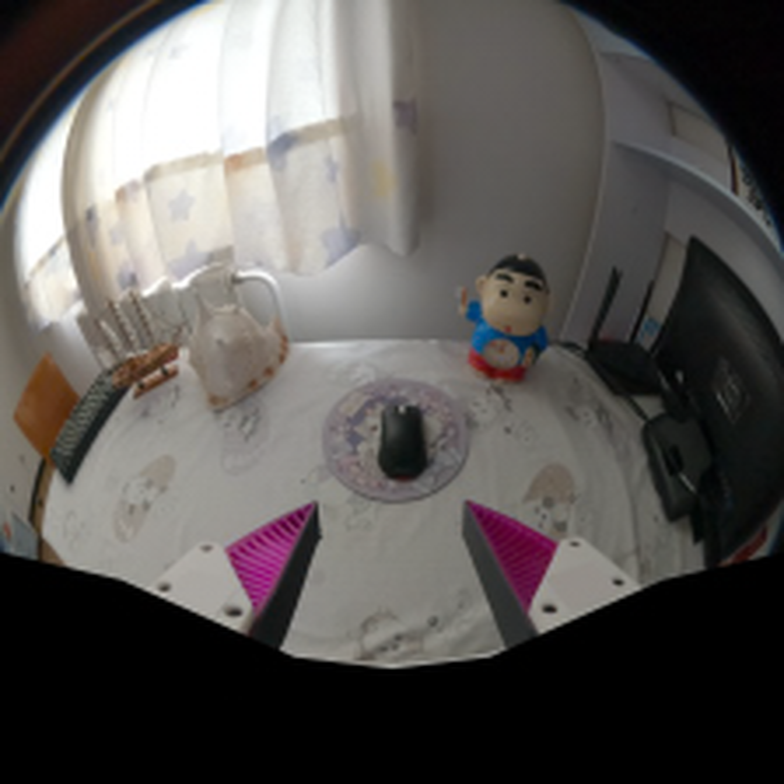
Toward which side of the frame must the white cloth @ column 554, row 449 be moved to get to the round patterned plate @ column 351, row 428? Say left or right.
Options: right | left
left
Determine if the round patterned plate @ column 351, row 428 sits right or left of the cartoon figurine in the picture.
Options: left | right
left
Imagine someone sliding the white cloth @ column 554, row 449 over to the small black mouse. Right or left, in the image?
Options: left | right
left
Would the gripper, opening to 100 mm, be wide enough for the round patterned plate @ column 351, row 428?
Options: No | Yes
No
